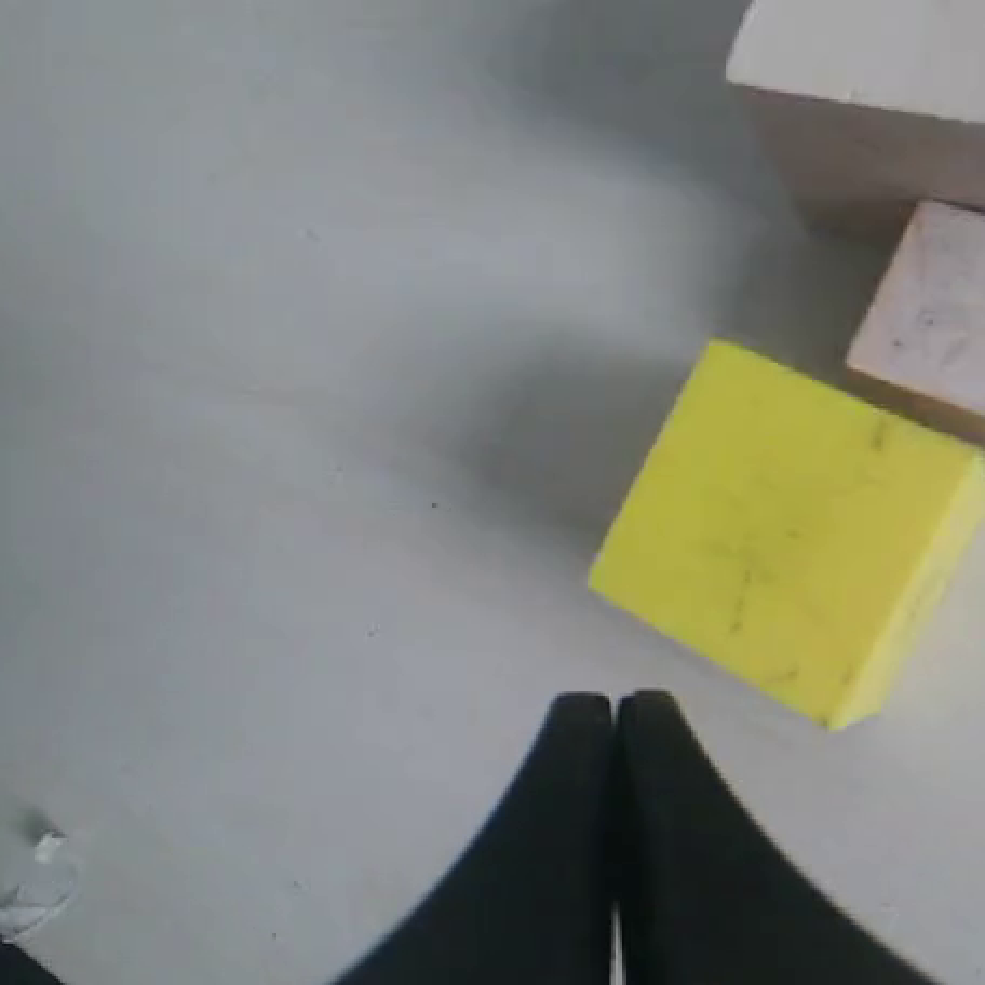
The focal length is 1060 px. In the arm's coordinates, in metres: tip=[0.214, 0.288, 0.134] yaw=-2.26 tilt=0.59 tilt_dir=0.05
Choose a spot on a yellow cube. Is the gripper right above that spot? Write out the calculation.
Yellow cube: pixel (793, 528)
Spot straight below the gripper: (800, 684)
Gap right in the picture: about -0.002 m
Gap up in the picture: about 0.031 m
Picture right, in the arm's axes = (cos(yaw), sin(yaw)) = (cos(-2.26), sin(-2.26)) = (-0.636, -0.772)
Picture up, in the arm's axes = (-sin(yaw), cos(yaw)) = (0.772, -0.636)
Move = gap right * picture right + gap up * picture up = -0.002 * (-0.636, -0.772) + 0.031 * (0.772, -0.636) = (0.025, -0.018) m
Goal = tip + move = (0.214, 0.288) + (0.025, -0.018) = (0.239, 0.270) m
Distance to move = sqrt(0.025^2 + (-0.018)^2) = 0.031 m
Lined up (within 0.02 m)? 0.031 >= 0.02, so no
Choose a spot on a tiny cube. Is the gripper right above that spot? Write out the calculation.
Tiny cube: pixel (981, 292)
Spot straight below the gripper: (800, 684)
Gap right in the picture: about 0.031 m
Gap up in the picture: about 0.082 m
Picture right, in the arm's axes = (cos(yaw), sin(yaw)) = (cos(-2.26), sin(-2.26)) = (-0.636, -0.772)
Picture up, in the arm's axes = (-sin(yaw), cos(yaw)) = (0.772, -0.636)
Move = gap right * picture right + gap up * picture up = 0.031 * (-0.636, -0.772) + 0.082 * (0.772, -0.636) = (0.044, -0.076) m
Goal = tip + move = (0.214, 0.288) + (0.044, -0.076) = (0.258, 0.212) m
Distance to move = sqrt(0.044^2 + (-0.076)^2) = 0.088 m
Lined up (within 0.02 m)? 0.088 >= 0.02, so no
